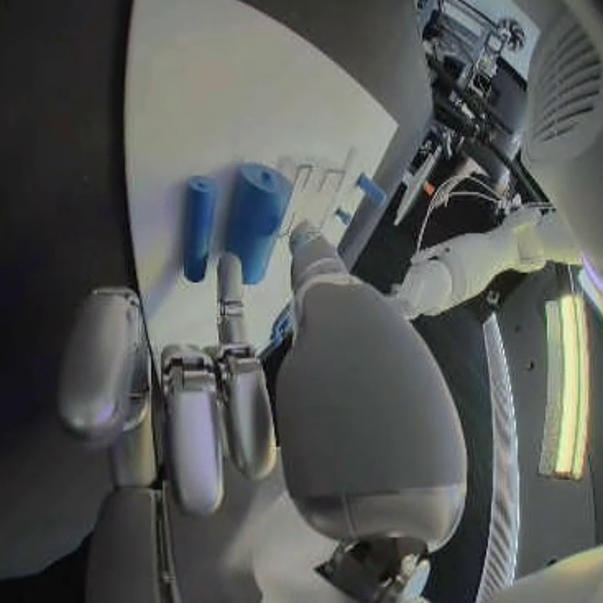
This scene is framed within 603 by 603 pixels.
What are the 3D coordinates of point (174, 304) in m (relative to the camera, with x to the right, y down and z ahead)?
(-0.089, 0.001, 0.140)

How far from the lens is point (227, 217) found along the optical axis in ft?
0.455

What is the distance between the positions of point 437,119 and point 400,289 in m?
0.520

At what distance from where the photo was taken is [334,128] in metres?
0.178

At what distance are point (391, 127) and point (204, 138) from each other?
318 mm

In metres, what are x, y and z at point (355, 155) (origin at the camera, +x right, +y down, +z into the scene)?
(0.068, -0.141, 0.246)

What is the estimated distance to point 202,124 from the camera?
86 mm

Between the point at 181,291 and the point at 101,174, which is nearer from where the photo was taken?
the point at 101,174

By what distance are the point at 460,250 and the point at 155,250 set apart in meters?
0.521

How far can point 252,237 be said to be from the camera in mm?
130

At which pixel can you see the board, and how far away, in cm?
(199, 96), 7.5 cm

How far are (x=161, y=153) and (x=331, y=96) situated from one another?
13.4 centimetres

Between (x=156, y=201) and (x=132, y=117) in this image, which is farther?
(x=156, y=201)

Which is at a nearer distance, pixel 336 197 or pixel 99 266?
pixel 99 266

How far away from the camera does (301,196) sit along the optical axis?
176 mm

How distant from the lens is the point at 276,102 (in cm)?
11.4

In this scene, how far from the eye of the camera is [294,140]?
14.9 cm

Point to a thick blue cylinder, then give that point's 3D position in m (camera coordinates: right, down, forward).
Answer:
(257, 217), at (-0.025, -0.039, 0.122)

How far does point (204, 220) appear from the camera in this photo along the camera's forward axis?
102mm
